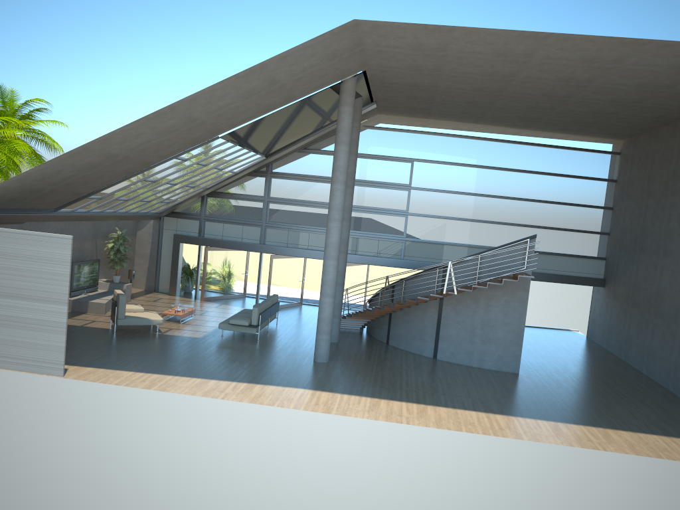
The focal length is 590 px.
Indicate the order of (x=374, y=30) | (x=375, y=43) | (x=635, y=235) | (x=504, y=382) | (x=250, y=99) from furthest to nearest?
(x=635, y=235)
(x=504, y=382)
(x=250, y=99)
(x=375, y=43)
(x=374, y=30)

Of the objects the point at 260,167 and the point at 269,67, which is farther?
the point at 260,167

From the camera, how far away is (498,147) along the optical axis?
2034cm

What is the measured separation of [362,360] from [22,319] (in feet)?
25.5

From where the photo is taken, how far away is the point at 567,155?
67.3ft

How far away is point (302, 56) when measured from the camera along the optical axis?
36.8 ft

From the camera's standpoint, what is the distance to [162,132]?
12.3m

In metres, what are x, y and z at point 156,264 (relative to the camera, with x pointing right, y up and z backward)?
(-6.92, -0.36, -22.21)

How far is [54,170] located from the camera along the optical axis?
466 inches

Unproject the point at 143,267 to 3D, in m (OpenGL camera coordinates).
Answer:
(-7.49, -0.47, -22.42)

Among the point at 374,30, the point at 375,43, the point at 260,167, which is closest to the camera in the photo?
the point at 374,30

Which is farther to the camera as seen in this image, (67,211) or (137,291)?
(137,291)

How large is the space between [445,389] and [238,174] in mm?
10536

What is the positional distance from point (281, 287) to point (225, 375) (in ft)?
28.6

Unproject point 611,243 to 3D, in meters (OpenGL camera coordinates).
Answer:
(9.43, 0.40, -20.42)

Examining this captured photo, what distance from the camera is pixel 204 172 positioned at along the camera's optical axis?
57.5 feet

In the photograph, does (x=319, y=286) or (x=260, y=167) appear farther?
(x=319, y=286)

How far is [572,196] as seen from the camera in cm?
2065

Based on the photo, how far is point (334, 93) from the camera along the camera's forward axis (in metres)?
14.8

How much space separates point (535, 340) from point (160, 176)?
13210 millimetres

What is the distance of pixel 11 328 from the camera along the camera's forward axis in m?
11.5

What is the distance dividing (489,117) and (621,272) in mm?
6689

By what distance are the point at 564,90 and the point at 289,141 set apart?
318 inches
